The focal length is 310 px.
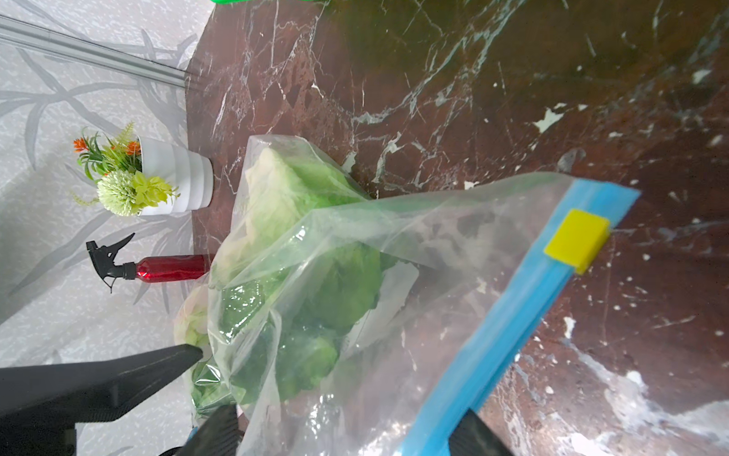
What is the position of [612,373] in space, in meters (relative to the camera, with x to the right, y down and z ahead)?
(0.115, 0.064, 0.150)

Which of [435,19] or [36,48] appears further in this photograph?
[36,48]

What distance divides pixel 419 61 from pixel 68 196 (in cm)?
74.7

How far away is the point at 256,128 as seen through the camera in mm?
426

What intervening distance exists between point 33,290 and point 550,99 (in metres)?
0.838

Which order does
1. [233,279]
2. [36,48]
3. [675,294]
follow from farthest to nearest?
[36,48] → [233,279] → [675,294]

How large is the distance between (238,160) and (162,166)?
0.132m

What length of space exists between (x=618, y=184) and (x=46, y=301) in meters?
0.851

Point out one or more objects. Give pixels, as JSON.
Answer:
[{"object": "blue zip strip", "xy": [504, 328]}, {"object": "yellow slider", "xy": [577, 240]}]

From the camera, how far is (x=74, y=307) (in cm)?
57.2

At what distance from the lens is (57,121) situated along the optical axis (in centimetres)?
59.3

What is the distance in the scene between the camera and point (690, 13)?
13.7cm

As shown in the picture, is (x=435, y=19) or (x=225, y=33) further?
(x=225, y=33)

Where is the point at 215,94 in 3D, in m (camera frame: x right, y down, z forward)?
(-0.272, -0.225, 0.547)

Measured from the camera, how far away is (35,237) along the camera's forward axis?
1.793 ft

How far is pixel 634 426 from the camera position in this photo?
14.4 cm

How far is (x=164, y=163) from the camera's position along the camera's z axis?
488mm

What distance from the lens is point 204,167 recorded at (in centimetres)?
54.8
